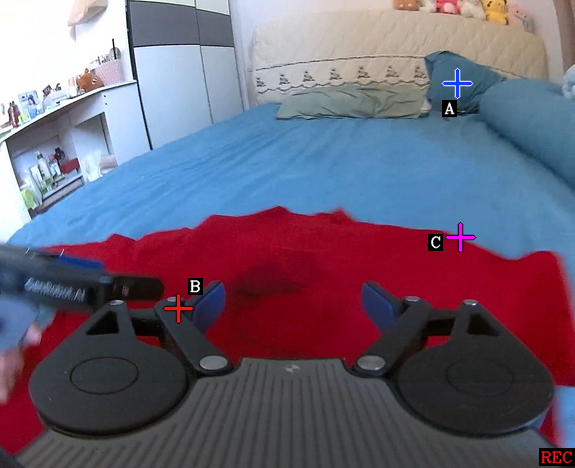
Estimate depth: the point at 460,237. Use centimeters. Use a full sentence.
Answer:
Measured from the camera, the point at 460,237 is 23.9cm away.
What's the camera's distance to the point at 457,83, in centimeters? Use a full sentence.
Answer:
The point at 457,83 sits 92.7cm from the camera.
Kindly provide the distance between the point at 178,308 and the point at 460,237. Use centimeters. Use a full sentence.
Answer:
The 3D distance between the point at 178,308 and the point at 460,237 comes to 26.4cm.
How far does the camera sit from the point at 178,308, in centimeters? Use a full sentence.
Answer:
From the viewpoint of this photo, the point at 178,308 is 9.1cm away.
